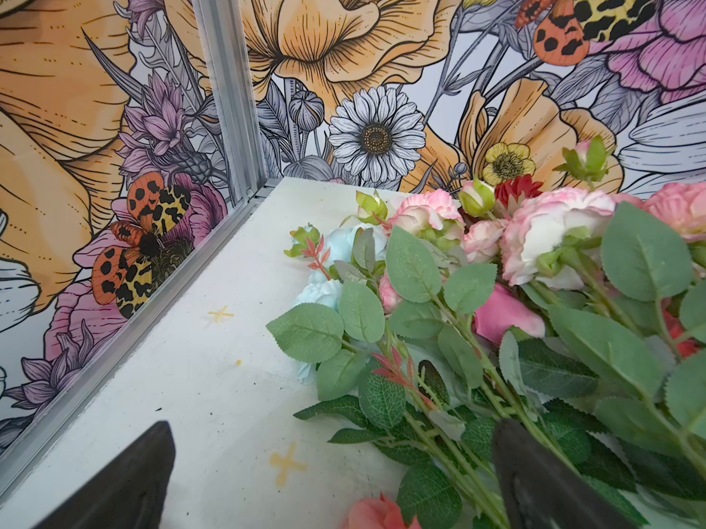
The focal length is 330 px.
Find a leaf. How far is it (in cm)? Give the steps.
Location: (429, 500)
Opposite edges: (400, 487), (460, 511)
Span in pixels = sqrt((460 - 400)**2 + (511 - 487)**2) = 65 px
True span ~ 3.2 cm
Depth = focal length * true span / span in pixels = 330 * 3.2 / 65 = 16.2 cm
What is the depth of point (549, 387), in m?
0.205
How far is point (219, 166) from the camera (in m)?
0.442
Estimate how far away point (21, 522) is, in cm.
17.8
